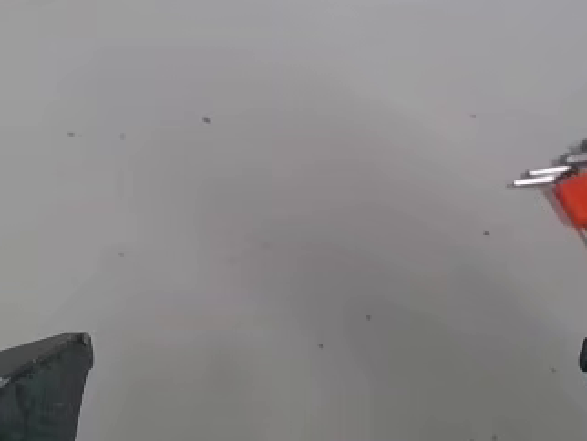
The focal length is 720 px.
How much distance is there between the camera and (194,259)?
7.05 inches

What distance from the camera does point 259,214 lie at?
0.635ft

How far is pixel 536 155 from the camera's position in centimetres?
22.8

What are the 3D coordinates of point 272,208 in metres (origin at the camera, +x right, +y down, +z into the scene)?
(-0.006, -0.003, 0.196)

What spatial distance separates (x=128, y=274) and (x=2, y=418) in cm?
10.4

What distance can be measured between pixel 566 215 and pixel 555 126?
0.040 metres

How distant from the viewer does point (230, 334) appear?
0.536 feet

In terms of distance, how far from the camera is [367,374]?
161 millimetres

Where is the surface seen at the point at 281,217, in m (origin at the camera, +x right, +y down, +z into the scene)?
(-0.003, 0.000, 0.194)

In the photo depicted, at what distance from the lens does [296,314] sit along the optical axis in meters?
0.171

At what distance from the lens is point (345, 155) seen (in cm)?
21.6

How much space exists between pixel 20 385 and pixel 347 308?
0.355 feet

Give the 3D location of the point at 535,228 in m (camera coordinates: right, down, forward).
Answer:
(0.068, 0.003, 0.206)

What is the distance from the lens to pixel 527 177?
0.725 feet

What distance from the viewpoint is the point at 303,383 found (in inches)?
6.17
